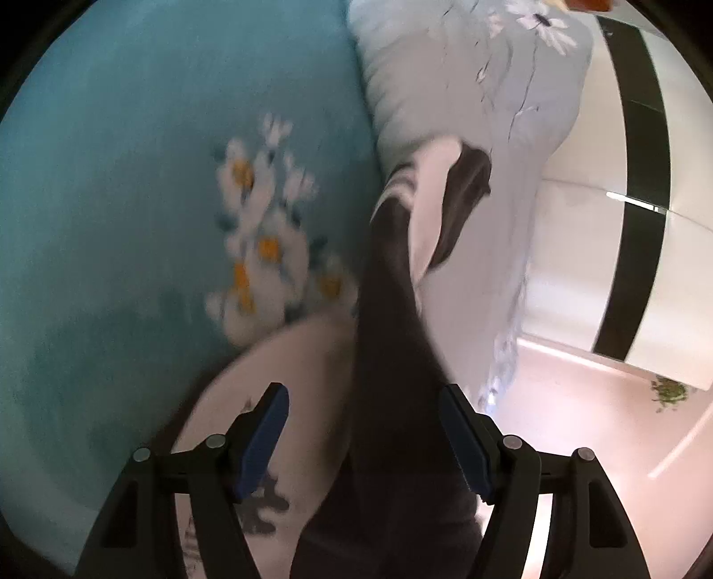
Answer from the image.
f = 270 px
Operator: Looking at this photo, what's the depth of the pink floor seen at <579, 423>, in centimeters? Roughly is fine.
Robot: approx. 185 cm
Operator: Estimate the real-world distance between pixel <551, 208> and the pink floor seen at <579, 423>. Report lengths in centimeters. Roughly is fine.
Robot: approx. 213 cm
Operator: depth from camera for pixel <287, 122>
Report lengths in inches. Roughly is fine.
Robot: approx. 6 in
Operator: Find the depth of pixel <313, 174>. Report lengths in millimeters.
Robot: approx. 191 mm
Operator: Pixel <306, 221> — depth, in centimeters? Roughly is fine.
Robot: approx. 20 cm
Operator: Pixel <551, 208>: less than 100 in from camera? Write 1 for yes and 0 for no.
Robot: 1
